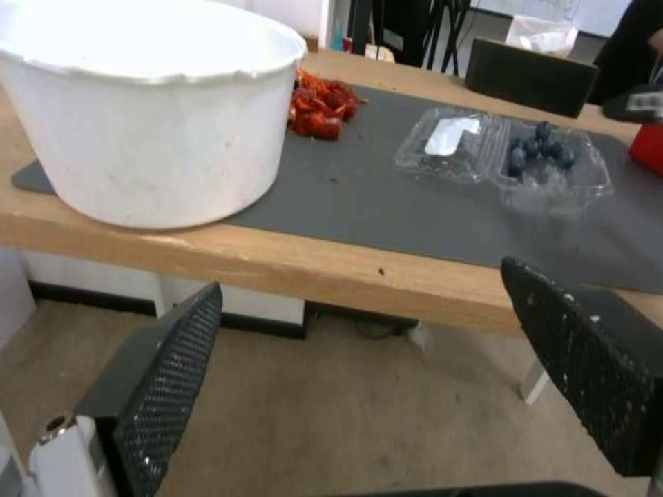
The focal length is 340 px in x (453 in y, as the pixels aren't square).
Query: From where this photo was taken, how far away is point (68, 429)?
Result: The depth is 6.0 cm.
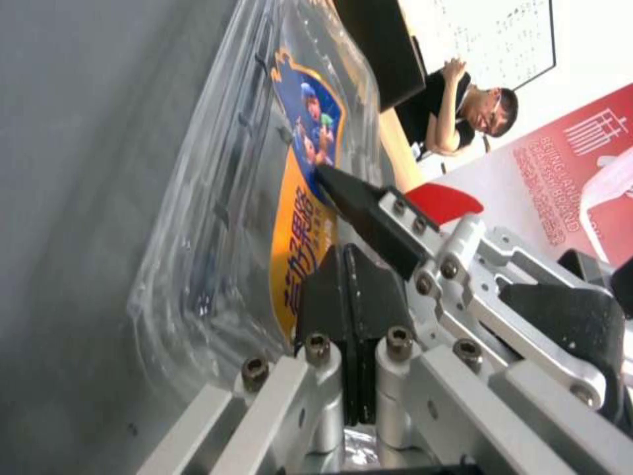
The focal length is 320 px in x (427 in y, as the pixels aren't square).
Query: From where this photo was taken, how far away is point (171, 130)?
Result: The depth is 12.4 cm.
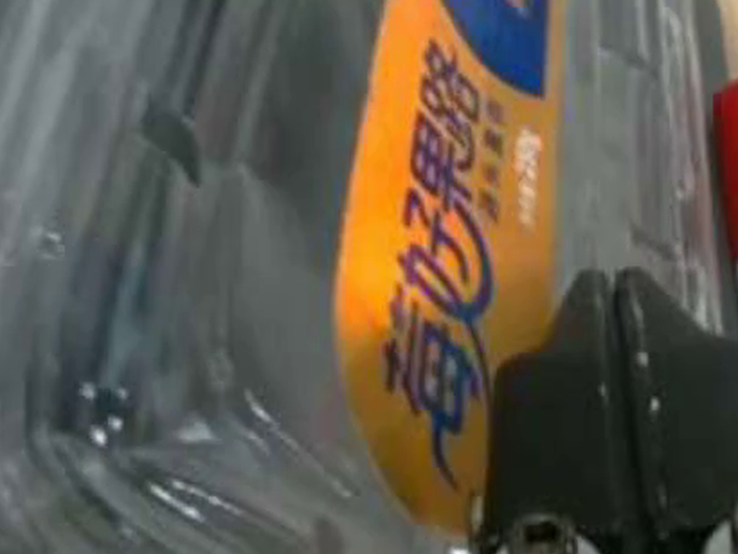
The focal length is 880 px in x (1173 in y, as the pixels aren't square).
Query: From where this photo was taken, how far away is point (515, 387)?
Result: The depth is 12.1 cm.
